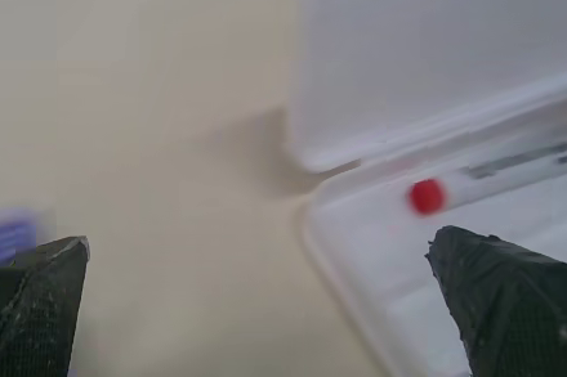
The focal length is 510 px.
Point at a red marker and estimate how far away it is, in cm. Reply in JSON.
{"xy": [469, 184], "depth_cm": 20.9}
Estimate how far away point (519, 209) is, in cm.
21.5
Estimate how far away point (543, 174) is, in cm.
22.3
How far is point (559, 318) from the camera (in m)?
0.066
